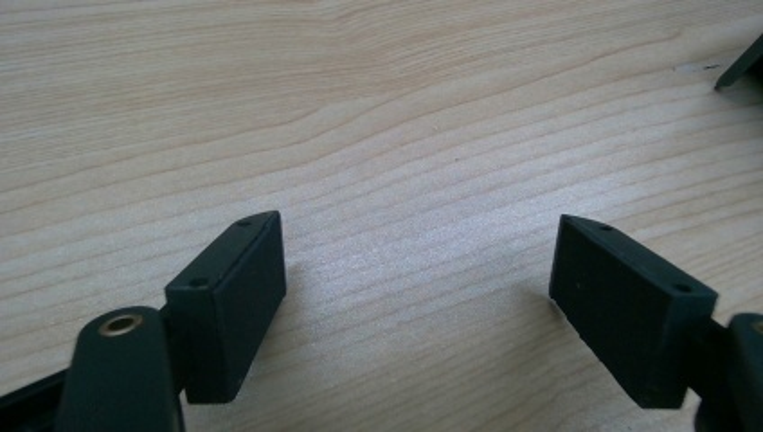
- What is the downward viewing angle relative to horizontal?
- Approximately 62°.
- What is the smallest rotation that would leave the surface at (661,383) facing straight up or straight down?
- Approximately 47°.
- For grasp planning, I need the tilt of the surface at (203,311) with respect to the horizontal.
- Approximately 43°.
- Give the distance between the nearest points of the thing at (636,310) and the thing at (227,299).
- Approximately 72 mm.
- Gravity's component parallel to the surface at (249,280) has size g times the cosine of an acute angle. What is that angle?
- Approximately 6°.
